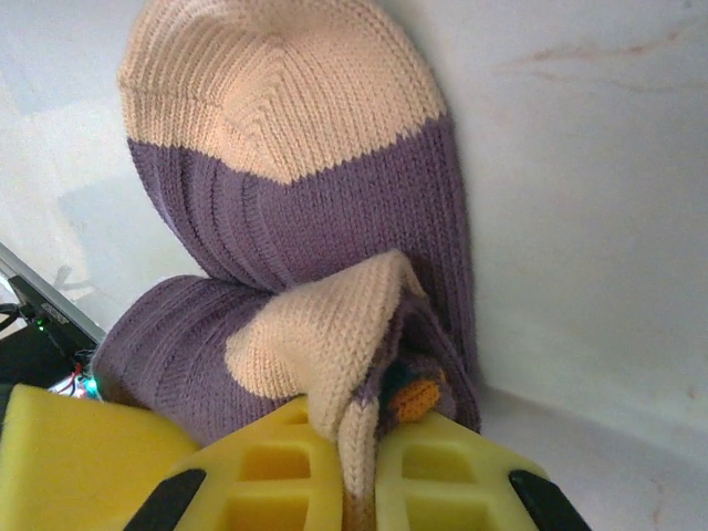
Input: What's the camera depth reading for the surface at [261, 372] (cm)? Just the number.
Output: 9.1
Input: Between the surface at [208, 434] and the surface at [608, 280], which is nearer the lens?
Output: surface at [608, 280]
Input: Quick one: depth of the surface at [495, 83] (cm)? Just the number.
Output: 6.7
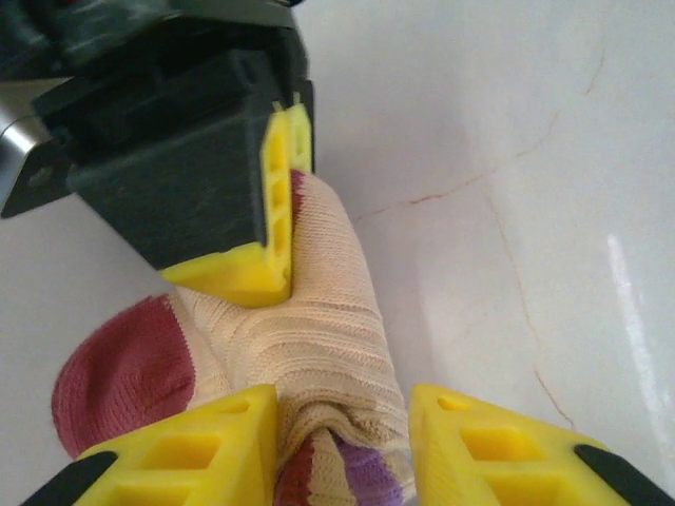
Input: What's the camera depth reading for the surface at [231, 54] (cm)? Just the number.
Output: 8.9
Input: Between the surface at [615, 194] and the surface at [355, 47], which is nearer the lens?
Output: surface at [615, 194]
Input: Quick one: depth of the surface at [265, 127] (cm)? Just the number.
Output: 10.0
